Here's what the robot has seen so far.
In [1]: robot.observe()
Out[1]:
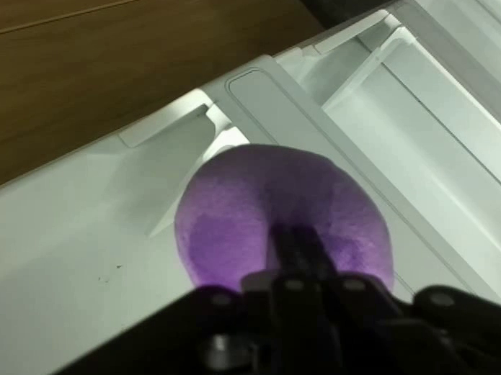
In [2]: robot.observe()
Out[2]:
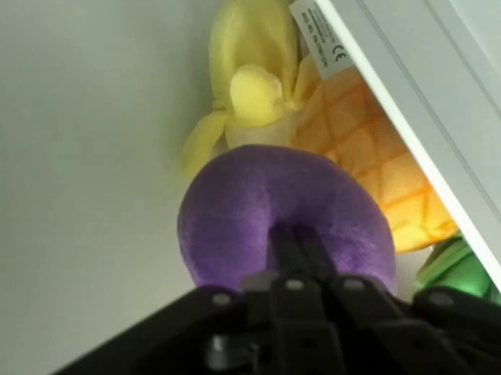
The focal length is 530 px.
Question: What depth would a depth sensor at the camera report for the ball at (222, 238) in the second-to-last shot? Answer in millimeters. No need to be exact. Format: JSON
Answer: {"value_mm": 172}

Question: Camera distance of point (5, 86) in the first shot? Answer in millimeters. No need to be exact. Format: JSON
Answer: {"value_mm": 649}

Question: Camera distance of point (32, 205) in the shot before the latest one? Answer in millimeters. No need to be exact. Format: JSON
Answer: {"value_mm": 352}

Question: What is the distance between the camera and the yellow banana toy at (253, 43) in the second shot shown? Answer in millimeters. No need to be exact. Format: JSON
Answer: {"value_mm": 315}

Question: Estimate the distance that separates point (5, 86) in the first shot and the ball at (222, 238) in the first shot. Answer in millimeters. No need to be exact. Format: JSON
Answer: {"value_mm": 584}

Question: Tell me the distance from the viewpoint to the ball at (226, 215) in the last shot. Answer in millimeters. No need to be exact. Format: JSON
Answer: {"value_mm": 172}

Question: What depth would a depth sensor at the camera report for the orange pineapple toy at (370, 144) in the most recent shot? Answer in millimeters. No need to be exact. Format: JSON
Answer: {"value_mm": 253}

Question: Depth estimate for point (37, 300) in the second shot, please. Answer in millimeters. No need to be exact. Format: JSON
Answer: {"value_mm": 280}

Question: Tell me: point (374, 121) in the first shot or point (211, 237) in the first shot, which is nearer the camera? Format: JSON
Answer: {"value": "point (211, 237) in the first shot"}

